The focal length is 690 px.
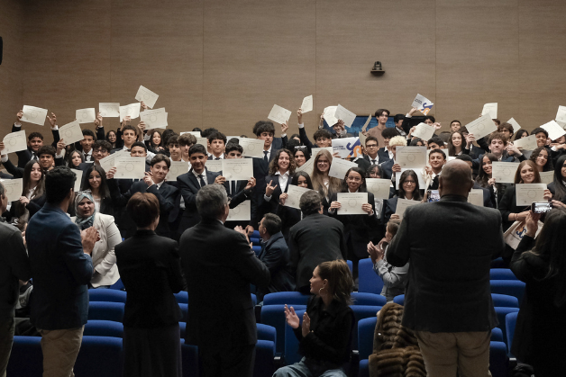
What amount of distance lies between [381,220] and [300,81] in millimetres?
5733

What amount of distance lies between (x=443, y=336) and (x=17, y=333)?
2554mm

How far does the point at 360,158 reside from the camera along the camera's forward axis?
24.5 feet

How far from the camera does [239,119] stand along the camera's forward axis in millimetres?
11597

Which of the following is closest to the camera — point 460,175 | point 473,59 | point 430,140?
point 460,175

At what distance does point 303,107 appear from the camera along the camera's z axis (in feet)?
28.5

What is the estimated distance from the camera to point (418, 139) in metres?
7.53

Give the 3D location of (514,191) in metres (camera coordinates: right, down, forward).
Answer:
(2.03, 0.02, 5.96)

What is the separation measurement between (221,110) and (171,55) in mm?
1240

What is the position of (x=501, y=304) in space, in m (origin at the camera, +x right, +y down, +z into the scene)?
(1.43, 0.76, 4.42)

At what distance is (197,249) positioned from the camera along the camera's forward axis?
3.22 metres

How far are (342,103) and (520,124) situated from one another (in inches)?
116

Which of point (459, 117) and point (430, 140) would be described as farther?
point (459, 117)

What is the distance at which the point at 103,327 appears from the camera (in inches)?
156

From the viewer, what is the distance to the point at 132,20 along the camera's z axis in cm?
1173

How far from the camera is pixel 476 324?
9.37ft

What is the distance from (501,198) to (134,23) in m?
7.70

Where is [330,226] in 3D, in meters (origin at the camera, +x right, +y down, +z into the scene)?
(0.32, 0.26, 4.63)

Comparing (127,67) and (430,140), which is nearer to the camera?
(430,140)

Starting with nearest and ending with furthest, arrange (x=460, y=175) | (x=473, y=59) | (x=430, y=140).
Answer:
(x=460, y=175)
(x=430, y=140)
(x=473, y=59)

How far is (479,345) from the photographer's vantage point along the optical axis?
289 centimetres

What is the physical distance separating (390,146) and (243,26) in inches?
193
